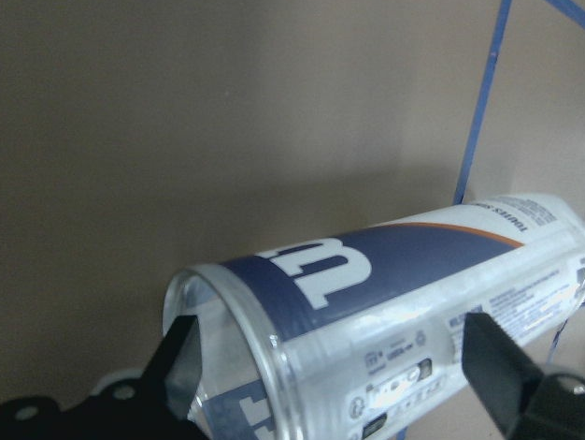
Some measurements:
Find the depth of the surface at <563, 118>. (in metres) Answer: 0.311 metres
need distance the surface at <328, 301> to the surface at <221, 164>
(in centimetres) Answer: 6.6 centimetres
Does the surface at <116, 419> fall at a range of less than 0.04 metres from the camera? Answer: no
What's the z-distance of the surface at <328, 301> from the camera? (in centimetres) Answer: 12.6 centimetres
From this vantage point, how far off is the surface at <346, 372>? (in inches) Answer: 4.7 inches
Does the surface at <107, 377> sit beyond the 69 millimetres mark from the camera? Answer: yes
